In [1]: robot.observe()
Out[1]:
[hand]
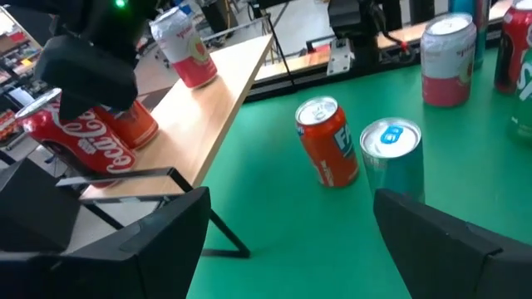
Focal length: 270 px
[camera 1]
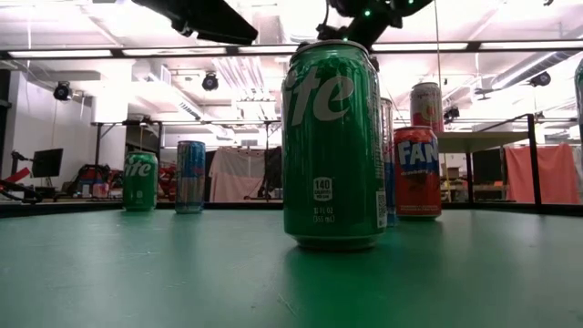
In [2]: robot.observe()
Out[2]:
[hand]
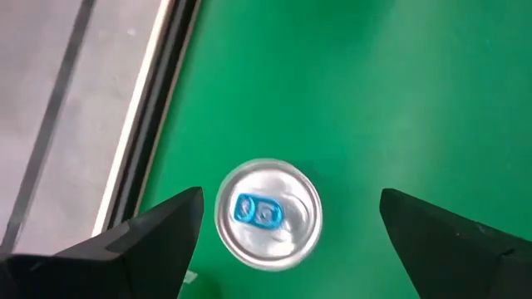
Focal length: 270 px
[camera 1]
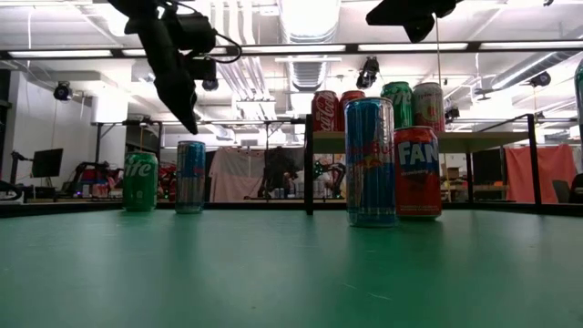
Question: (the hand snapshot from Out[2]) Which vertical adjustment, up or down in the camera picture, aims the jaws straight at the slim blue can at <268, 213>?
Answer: down

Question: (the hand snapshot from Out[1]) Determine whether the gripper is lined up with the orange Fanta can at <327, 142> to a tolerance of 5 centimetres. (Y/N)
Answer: N

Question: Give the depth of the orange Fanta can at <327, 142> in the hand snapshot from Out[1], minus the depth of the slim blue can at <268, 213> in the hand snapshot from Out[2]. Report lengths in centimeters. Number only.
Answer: 21.2

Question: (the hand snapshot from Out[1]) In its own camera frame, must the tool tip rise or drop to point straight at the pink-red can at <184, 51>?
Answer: up

